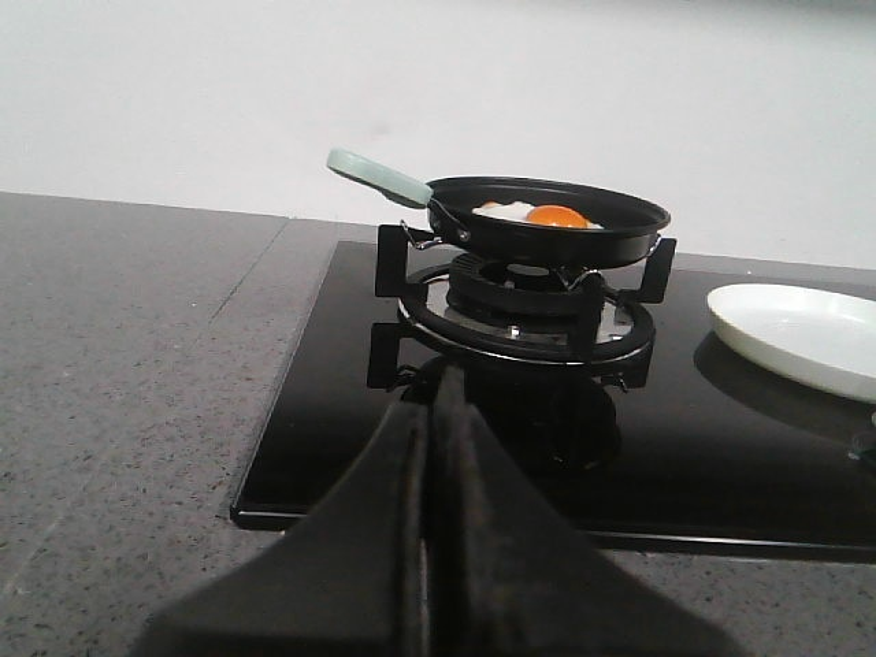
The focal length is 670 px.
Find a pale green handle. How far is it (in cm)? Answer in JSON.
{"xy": [400, 188], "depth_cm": 36.3}
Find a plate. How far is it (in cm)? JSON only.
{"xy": [810, 336], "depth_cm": 49.0}
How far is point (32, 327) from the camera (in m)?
0.393
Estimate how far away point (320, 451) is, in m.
0.290
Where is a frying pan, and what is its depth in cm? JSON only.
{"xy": [507, 238], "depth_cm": 37.8}
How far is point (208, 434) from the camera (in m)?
0.301
